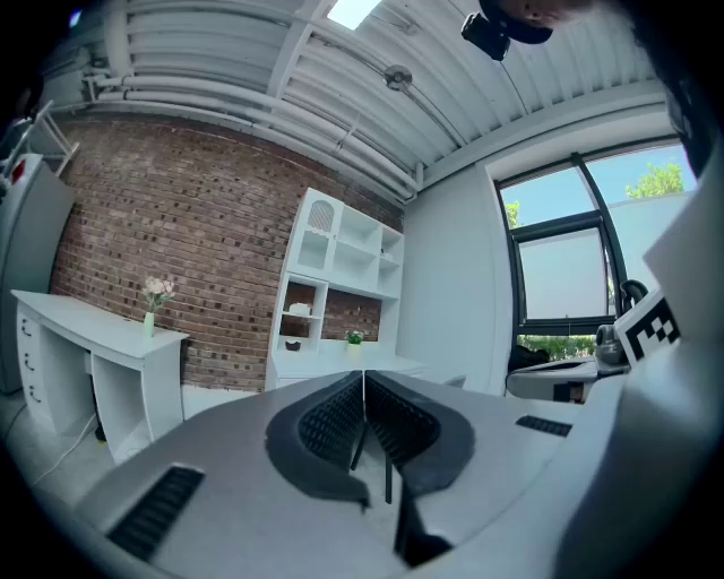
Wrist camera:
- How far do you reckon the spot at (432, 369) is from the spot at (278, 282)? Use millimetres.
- Looks like 1486 millimetres.
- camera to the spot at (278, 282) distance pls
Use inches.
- It's 48.5 inches away.
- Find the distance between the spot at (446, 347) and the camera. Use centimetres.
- The depth is 133.0 centimetres.
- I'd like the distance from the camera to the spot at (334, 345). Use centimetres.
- About 135.9 centimetres.
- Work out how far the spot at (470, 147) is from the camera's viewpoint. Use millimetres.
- About 1280 millimetres from the camera.
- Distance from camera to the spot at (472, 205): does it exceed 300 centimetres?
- no
